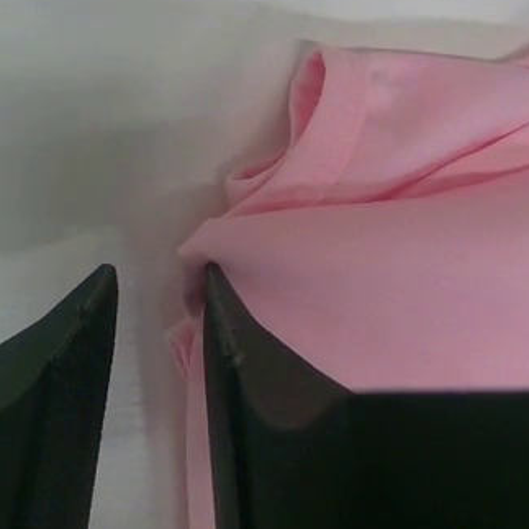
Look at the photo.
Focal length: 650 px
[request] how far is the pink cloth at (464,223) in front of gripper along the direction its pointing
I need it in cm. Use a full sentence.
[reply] Projected onto the approach axis, the distance from the fingertips to the pink cloth at (464,223) comes to 2.4 cm.
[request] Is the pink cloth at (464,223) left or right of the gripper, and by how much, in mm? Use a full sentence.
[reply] Taken left-right from the claw, the pink cloth at (464,223) is located 81 mm to the right.
